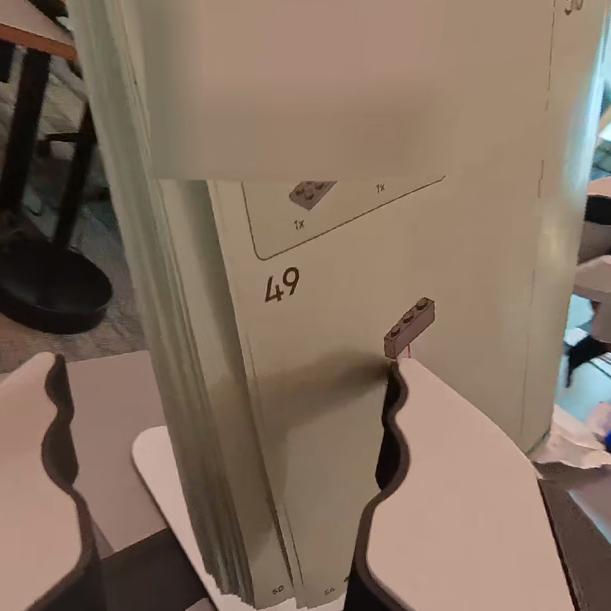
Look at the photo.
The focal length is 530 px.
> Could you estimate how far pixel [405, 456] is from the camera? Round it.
I'd estimate 9cm.
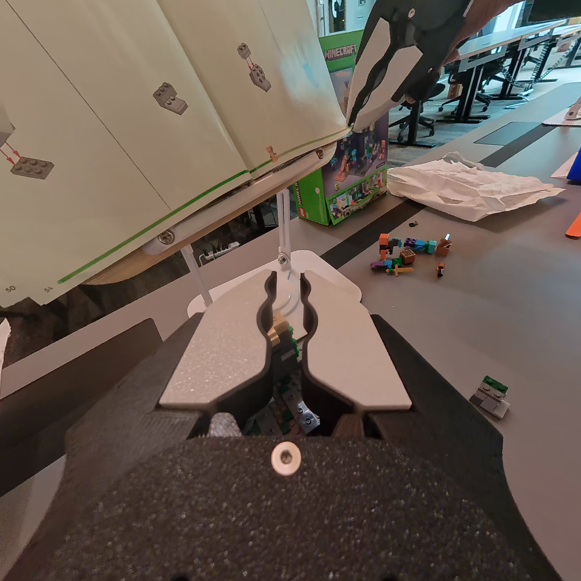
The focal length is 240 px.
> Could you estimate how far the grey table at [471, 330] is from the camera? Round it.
I'd estimate 27cm.
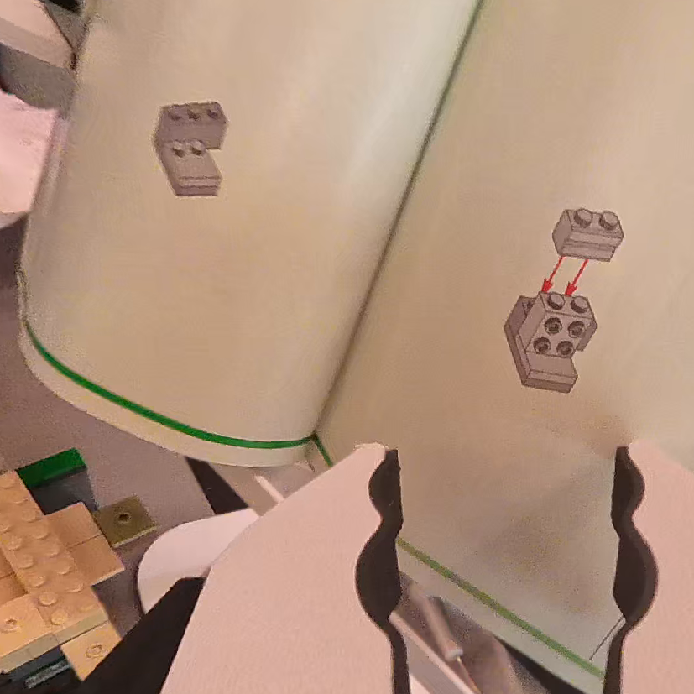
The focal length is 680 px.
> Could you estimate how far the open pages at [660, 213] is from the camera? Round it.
I'd estimate 12cm.
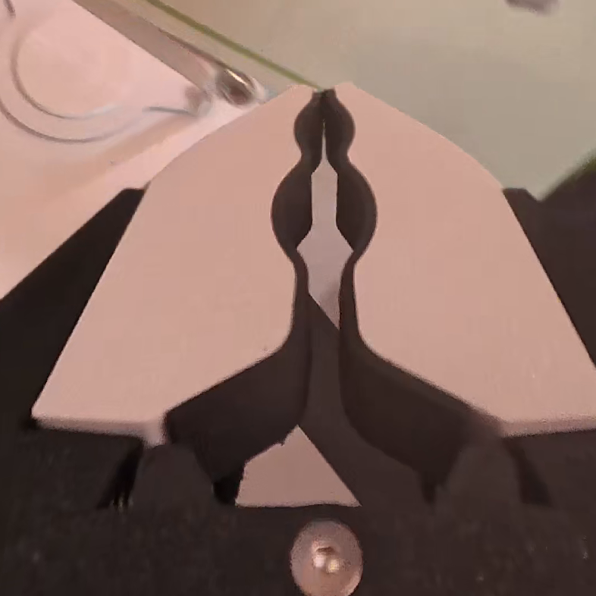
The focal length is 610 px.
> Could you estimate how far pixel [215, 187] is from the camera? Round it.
I'd estimate 10cm.
